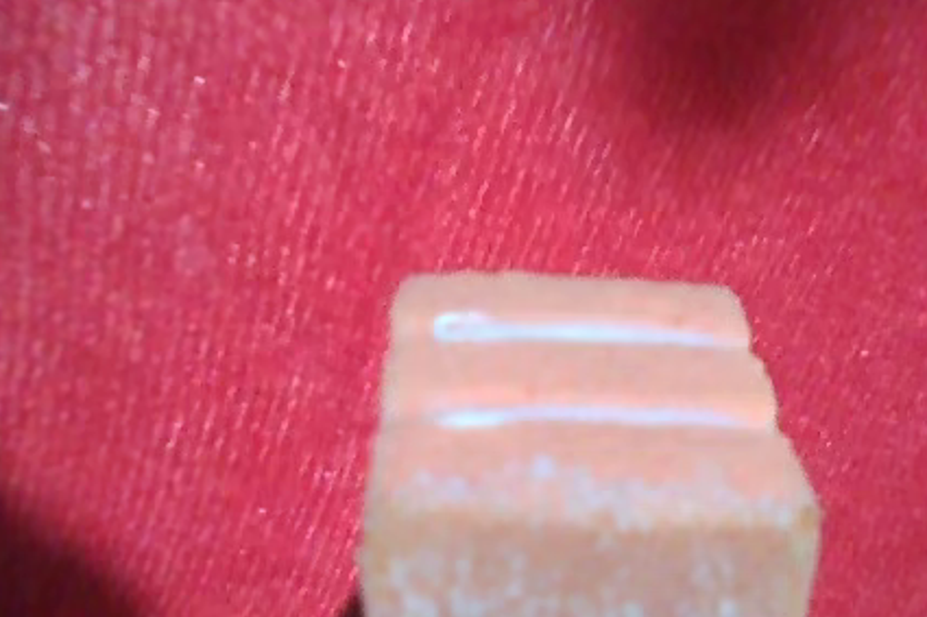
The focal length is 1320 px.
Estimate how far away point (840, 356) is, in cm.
22.5
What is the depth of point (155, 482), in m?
0.225
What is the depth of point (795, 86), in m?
0.197
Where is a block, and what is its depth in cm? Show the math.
Location: (587, 557)
Edge pixels: (358, 555), (816, 555)
Apparent span = 816 - 358 = 458 px
Physical span: about 2.7 cm
Distance from the camera = focal length * physical span / apparent span = 1320 * 2.7 / 458 = 7.8 cm
